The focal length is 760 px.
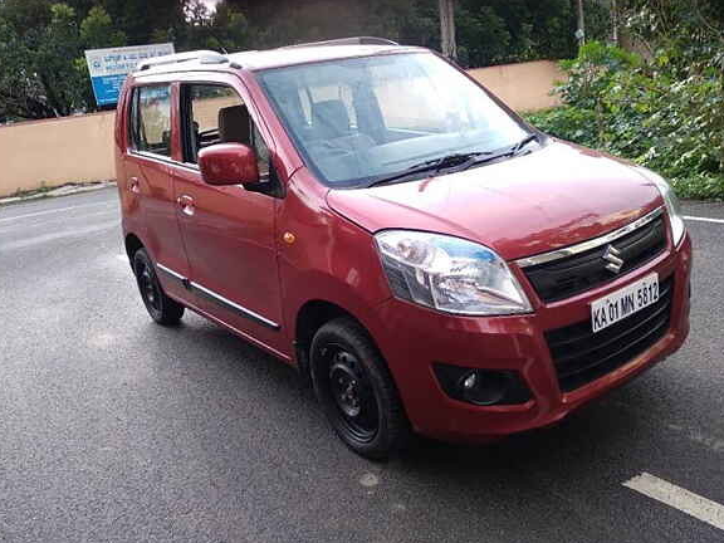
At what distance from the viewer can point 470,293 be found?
288 centimetres

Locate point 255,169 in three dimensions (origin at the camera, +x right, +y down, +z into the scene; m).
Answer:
(-0.50, -0.48, 3.61)

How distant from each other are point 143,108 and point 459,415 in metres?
3.38

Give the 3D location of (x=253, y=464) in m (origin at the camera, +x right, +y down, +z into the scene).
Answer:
(-0.52, 0.93, 3.69)

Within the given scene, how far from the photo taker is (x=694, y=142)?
8.39 metres

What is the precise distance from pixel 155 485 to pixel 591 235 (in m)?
2.29

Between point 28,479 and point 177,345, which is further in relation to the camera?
point 177,345

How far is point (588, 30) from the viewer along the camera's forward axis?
115 feet

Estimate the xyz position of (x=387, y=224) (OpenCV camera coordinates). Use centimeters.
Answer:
(10, -19, 307)

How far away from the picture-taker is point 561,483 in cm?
320

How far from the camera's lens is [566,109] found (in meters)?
11.8

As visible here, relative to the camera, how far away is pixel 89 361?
5.36 meters

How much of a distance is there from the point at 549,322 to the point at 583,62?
8986mm

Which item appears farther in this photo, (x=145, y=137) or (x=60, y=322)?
(x=60, y=322)

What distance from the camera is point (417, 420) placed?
10.3ft

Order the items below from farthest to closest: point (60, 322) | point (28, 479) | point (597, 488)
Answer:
1. point (60, 322)
2. point (28, 479)
3. point (597, 488)

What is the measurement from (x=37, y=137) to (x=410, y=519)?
62.6ft

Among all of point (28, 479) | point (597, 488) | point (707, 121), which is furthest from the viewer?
point (707, 121)

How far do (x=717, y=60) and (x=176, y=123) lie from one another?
608 centimetres

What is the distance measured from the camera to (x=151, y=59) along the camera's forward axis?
211 inches

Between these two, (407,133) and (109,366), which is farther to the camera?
(109,366)

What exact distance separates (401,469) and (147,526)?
44.7 inches

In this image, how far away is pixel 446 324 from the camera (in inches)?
113
